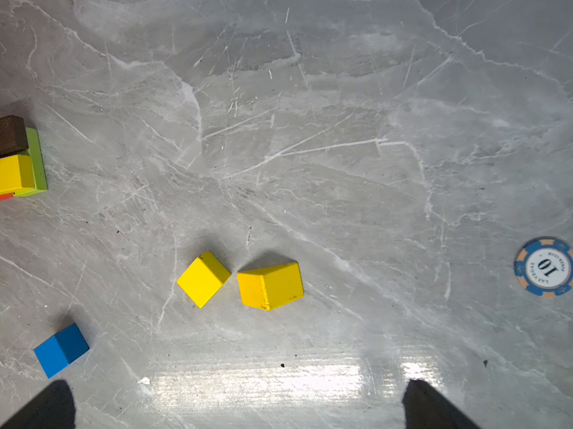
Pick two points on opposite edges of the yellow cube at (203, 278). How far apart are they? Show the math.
Actual size ≈ 3.0 cm
Endpoints: (189, 266), (217, 291)
Size in pixels = √((217 - 189)² + (291 - 266)²) = 38 px
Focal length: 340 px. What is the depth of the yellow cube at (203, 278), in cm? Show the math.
Depth = focal length · actual size / size in pixels = 340 · 3.0 / 38 = 26.8 cm
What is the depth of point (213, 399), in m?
0.311
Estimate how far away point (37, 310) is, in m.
0.353
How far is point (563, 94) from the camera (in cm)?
24.2
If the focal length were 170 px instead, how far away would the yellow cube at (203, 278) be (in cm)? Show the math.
Depth = focal length · actual size / size in pixels = 170 · 3.0 / 38 = 13.4 cm
